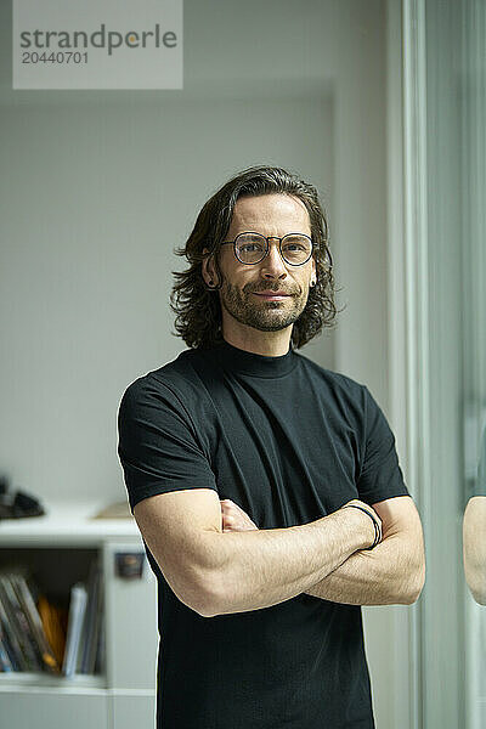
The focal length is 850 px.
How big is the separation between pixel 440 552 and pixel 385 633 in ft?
2.46

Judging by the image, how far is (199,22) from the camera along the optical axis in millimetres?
2326

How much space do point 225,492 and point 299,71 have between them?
150 cm

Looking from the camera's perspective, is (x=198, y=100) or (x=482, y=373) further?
(x=198, y=100)

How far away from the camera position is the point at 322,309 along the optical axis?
1505 mm

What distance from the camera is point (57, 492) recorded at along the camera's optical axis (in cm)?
256

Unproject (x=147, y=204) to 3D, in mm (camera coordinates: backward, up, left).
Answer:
(-2504, 471, 281)

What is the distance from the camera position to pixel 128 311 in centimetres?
253

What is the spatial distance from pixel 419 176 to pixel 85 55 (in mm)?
973

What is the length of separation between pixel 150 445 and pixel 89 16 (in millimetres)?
1477

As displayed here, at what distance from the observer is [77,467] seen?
256 centimetres

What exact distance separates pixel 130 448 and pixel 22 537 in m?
1.21

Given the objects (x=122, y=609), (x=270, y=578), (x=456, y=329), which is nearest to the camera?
(x=270, y=578)

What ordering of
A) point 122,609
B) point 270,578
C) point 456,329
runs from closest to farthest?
point 270,578, point 456,329, point 122,609

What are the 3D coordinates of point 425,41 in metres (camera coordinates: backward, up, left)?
(-1.73, 0.66, -0.37)

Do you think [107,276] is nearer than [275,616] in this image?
No

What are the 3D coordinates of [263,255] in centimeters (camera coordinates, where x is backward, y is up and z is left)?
(-123, 16, -3)

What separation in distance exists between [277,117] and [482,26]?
1367 mm

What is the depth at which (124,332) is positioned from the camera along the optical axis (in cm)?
254

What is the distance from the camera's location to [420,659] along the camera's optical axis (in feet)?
6.33

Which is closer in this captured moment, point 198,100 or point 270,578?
point 270,578

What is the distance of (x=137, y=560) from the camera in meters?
2.18

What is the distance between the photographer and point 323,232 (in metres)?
1.40
